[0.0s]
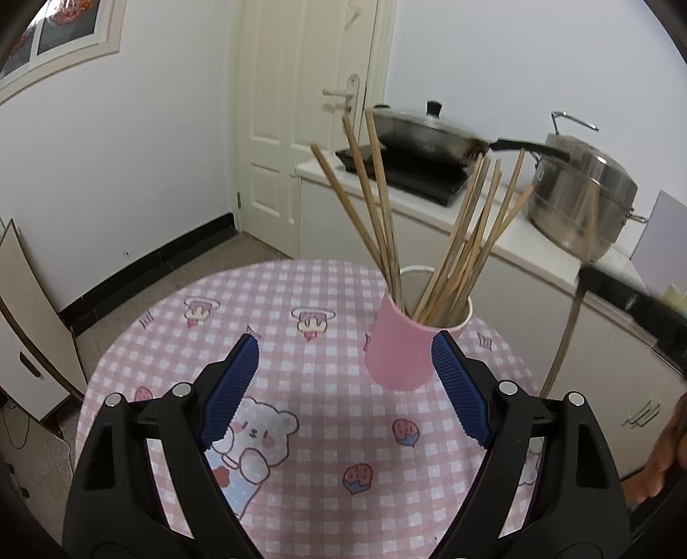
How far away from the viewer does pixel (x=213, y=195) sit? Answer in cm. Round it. 151
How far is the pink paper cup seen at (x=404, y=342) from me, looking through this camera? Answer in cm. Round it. 21
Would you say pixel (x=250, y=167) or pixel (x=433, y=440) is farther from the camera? pixel (x=250, y=167)
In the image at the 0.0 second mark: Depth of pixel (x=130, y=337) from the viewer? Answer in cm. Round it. 25
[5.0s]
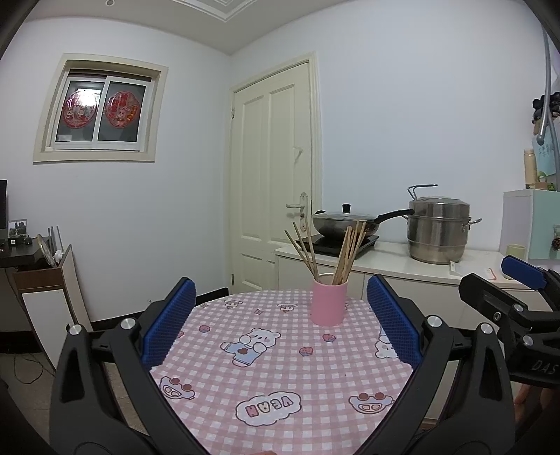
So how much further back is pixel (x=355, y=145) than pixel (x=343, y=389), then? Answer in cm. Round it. 90
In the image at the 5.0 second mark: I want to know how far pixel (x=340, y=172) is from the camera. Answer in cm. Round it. 122
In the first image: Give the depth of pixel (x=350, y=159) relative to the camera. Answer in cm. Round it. 54
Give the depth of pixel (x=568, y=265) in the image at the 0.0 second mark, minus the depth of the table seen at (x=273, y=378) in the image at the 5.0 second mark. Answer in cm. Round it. 11
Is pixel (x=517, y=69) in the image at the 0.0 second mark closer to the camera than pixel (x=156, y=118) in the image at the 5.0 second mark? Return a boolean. True
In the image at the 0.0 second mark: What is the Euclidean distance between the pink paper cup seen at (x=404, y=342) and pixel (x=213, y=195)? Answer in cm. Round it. 166
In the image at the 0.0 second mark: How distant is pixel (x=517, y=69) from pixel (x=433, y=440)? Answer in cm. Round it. 94
